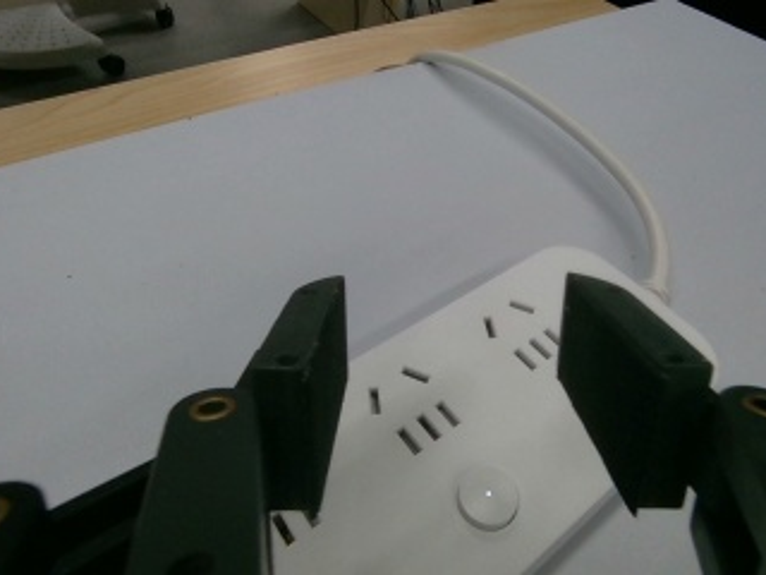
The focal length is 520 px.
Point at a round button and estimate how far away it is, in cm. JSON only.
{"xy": [487, 487], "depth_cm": 12.2}
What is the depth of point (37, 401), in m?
0.164
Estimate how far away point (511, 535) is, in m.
0.117
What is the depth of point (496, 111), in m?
0.288
